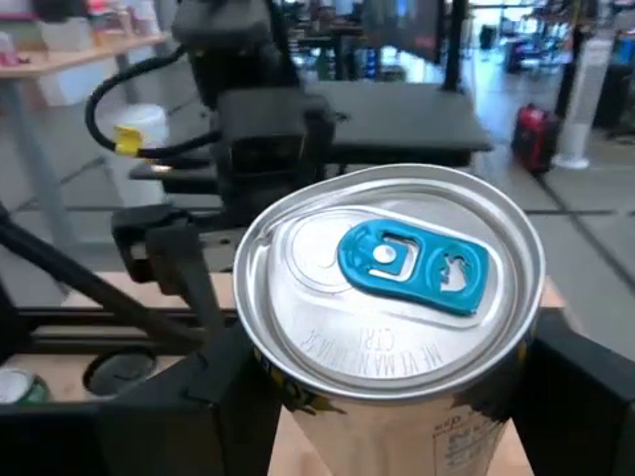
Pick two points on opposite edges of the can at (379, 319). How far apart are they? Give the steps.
Real size ≈ 4.7 cm
Opposite edges: (241, 319), (533, 319)
Size in pixels = 533 - 241 = 292 px
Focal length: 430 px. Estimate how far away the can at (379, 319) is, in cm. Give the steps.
Depth = focal length × real size / size in pixels = 430 × 4.7 / 292 = 6.9 cm
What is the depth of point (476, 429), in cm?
7.6
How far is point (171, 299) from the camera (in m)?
0.649
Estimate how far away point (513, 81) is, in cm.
440.2
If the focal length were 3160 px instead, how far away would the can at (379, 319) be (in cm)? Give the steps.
Depth = focal length × real size / size in pixels = 3160 × 4.7 / 292 = 50.9 cm
